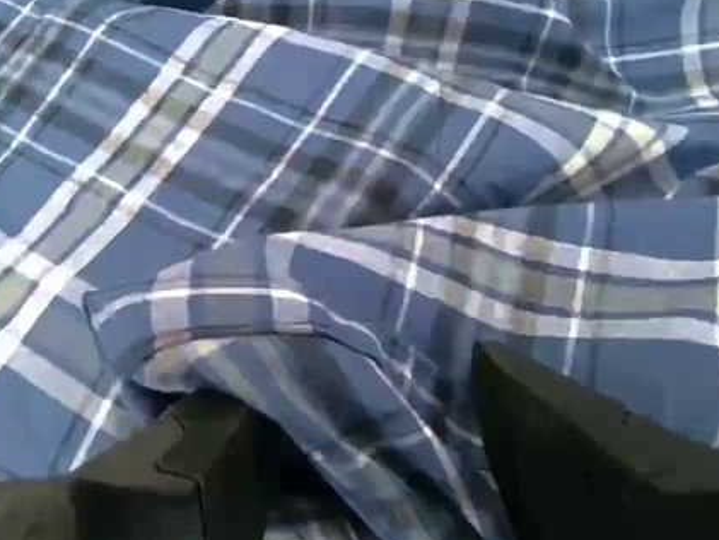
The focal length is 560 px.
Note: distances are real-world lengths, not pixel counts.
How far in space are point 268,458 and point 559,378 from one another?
0.047m

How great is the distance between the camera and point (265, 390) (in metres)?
0.080

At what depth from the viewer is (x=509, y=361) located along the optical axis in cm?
9.3

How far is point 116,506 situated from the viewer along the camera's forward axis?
3.7 cm

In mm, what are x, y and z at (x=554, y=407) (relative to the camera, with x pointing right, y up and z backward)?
(26, -19, -77)

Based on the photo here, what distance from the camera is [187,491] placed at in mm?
52

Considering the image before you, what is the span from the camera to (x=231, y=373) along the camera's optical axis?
84 mm

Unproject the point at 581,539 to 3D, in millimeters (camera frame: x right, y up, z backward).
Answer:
(28, -34, -71)

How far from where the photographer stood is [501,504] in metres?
0.092

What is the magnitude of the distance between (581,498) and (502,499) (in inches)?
0.96

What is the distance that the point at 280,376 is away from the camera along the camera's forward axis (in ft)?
0.283

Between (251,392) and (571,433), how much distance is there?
43 mm

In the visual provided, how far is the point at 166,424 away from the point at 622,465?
0.176 feet

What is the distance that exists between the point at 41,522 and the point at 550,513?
67 millimetres

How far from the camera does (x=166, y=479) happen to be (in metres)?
0.055

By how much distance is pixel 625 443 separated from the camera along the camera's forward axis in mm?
67

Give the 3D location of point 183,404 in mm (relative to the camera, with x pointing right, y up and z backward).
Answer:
(-24, -18, -73)
